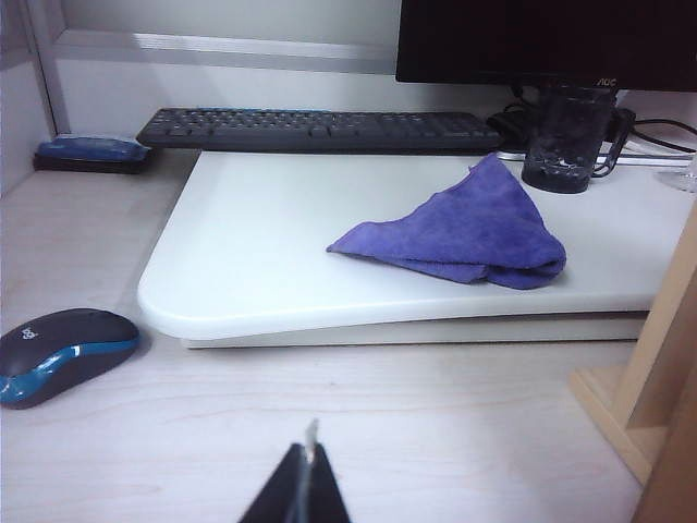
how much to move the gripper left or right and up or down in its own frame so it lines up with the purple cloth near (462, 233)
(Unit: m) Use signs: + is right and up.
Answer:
[0.085, -0.081]
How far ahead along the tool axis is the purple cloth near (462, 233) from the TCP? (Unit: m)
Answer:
0.270
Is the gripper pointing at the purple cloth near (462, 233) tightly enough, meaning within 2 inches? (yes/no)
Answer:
no
